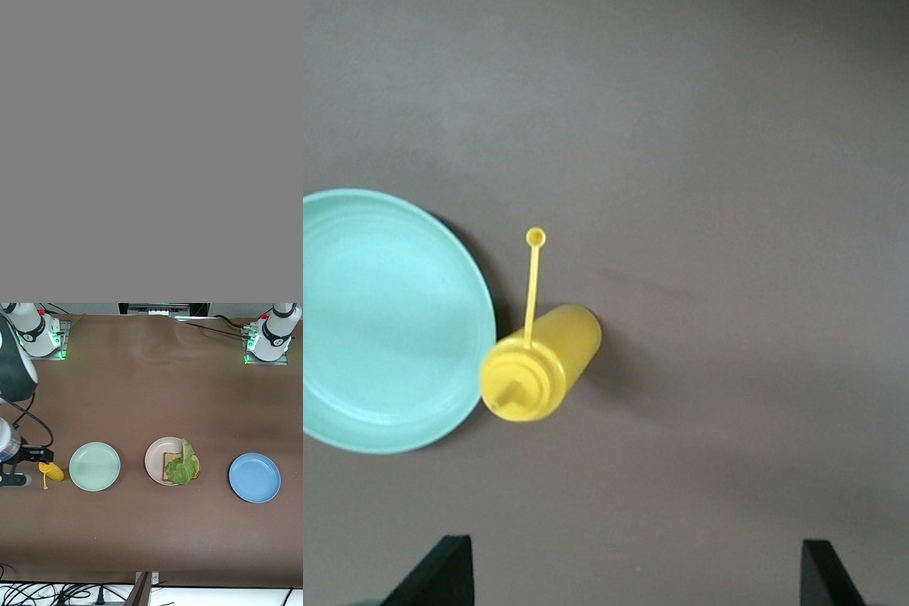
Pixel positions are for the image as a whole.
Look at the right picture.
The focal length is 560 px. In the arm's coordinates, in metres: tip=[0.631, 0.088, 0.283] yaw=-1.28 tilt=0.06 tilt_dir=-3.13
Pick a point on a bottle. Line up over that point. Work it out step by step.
Bottle: at (542, 363)
Where the gripper would land: (667, 361)
Gap right in the image ≈ -0.061 m
Gap up in the image ≈ 0.029 m
Image right, in the arm's axes = (cos(yaw), sin(yaw)) = (cos(-1.28), sin(-1.28)) = (0.287, -0.958)
Image up, in the arm's axes = (-sin(yaw), cos(yaw)) = (0.958, 0.287)
Move = gap right × image right + gap up × image up = -0.061 × (0.287, -0.958) + 0.029 × (0.958, 0.287) = (0.010, 0.067) m
Goal = tip + move = (0.631, 0.088) + (0.010, 0.067) = (0.641, 0.155) m
Length of the move = √(0.010² + 0.067²) = 0.068 m
Lined up already (within 0.02 m)? 0.068 ≥ 0.02, so no
